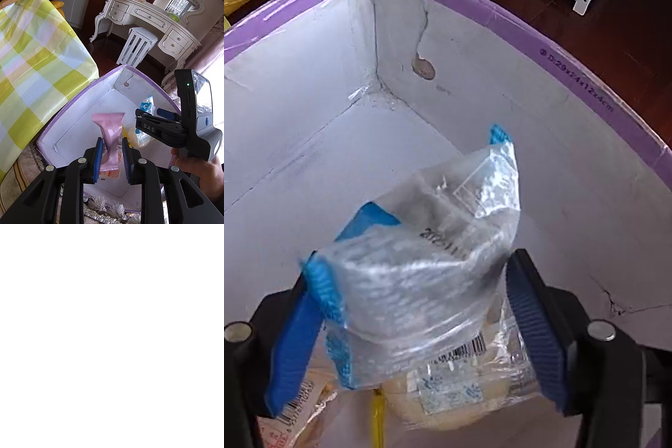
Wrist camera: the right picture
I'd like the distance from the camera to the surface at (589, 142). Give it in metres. 0.162 metres
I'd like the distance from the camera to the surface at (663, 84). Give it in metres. 0.875 metres
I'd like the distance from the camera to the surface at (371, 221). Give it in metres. 0.114 metres
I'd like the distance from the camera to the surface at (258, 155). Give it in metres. 0.213 metres
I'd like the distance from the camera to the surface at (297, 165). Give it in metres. 0.239 metres
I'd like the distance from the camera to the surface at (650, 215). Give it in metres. 0.158 metres
